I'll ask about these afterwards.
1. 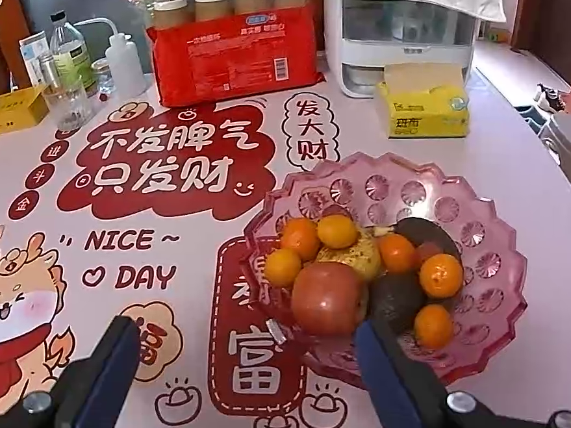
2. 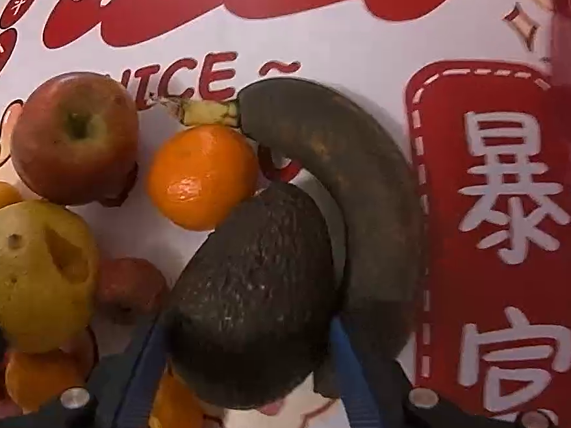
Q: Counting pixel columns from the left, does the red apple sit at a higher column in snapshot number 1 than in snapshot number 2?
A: yes
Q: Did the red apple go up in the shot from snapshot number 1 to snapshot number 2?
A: yes
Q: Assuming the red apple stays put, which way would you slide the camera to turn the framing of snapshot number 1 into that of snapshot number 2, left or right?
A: right
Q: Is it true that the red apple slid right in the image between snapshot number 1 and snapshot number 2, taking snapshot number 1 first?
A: no
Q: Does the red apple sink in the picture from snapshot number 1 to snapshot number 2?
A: no
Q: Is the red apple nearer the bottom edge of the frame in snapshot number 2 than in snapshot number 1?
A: no
